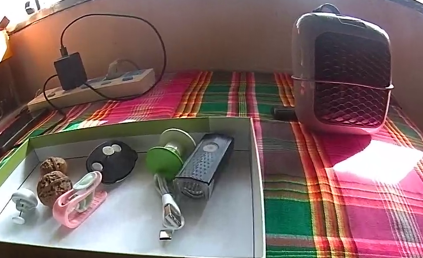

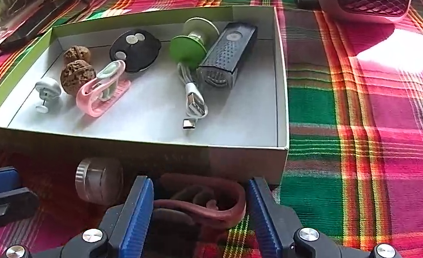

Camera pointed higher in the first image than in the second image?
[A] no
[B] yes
[B]
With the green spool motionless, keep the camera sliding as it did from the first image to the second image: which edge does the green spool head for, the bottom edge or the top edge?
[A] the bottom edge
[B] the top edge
[B]
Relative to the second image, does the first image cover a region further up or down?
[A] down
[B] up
[B]
